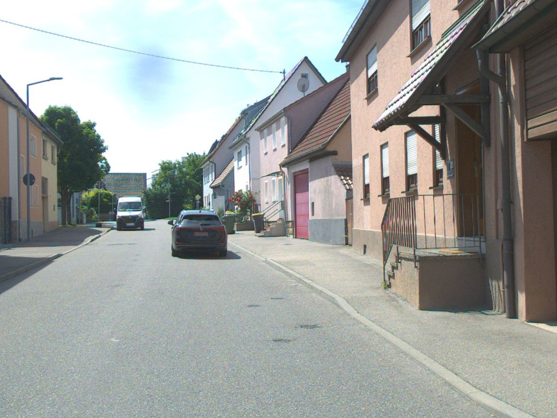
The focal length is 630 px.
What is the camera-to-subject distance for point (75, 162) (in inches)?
2038

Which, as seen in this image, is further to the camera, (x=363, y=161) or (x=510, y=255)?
(x=363, y=161)

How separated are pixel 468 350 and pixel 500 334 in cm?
76

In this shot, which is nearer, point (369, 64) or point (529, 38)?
point (529, 38)

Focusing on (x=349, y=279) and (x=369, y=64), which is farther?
(x=369, y=64)

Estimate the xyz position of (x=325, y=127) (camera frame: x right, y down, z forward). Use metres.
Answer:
(2.02, -3.39, 27.27)

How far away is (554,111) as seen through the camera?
7319 mm

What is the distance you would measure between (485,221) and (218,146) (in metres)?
51.5

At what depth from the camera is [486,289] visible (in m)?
9.06

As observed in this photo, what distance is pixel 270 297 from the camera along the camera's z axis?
10619 millimetres

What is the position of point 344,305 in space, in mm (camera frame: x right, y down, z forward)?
(999, 1394, 9592)

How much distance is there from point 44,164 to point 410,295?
33501 millimetres

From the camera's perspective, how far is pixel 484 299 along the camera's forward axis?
9.07 m

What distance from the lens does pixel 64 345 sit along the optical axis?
684 cm

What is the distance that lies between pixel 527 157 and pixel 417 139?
4962 mm

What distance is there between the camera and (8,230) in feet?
94.7

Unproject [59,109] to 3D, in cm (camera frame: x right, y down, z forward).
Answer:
(-1872, -810, 5313)

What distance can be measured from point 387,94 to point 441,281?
7.32m

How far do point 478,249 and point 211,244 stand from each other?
36.6 ft

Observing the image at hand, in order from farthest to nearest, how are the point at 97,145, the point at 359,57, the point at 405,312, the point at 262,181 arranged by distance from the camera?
the point at 97,145
the point at 262,181
the point at 359,57
the point at 405,312

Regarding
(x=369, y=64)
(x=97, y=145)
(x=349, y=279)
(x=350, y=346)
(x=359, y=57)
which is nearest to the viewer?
(x=350, y=346)

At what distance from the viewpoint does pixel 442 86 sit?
10.7 m

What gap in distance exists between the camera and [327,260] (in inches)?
646
